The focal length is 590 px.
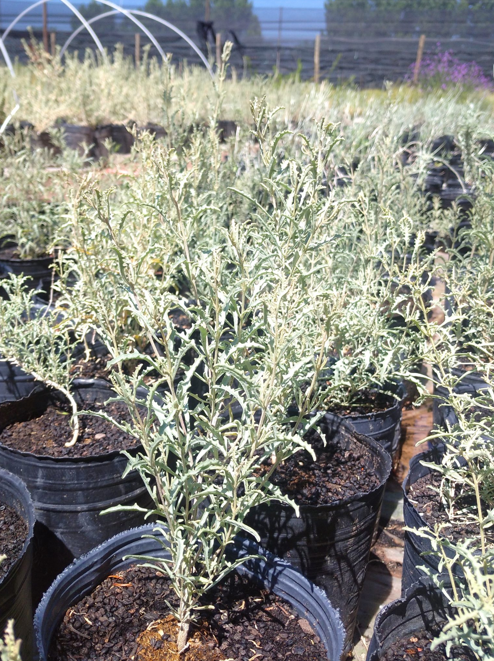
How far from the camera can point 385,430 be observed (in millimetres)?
2246

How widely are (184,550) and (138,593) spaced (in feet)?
0.93

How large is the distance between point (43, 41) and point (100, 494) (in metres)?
11.5

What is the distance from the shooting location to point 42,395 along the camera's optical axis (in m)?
2.22

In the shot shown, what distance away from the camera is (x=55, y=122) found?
7409mm

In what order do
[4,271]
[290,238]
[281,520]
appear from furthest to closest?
[4,271], [281,520], [290,238]

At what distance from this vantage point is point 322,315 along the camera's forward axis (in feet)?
6.42

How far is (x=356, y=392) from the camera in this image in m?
2.37

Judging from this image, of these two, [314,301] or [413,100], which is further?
[413,100]

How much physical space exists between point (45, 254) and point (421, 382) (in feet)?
7.56

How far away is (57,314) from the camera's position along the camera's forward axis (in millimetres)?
2686

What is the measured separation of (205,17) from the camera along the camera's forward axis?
16935mm

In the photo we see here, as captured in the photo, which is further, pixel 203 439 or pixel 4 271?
pixel 4 271

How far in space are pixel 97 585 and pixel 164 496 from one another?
36 cm

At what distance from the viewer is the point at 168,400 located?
1.29 metres

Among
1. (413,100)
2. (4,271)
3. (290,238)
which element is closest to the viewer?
(290,238)

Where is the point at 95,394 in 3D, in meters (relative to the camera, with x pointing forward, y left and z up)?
(2.25, 0.58, -0.24)

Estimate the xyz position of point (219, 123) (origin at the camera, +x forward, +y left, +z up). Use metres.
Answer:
(7.43, 0.35, 2.62)

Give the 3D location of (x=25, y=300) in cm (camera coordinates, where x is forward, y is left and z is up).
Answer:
(214, 81, 11)

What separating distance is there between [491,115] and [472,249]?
272 inches

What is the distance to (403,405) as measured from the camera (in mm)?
2961

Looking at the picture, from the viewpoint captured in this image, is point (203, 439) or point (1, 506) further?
point (1, 506)

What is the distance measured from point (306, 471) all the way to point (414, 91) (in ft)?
33.0
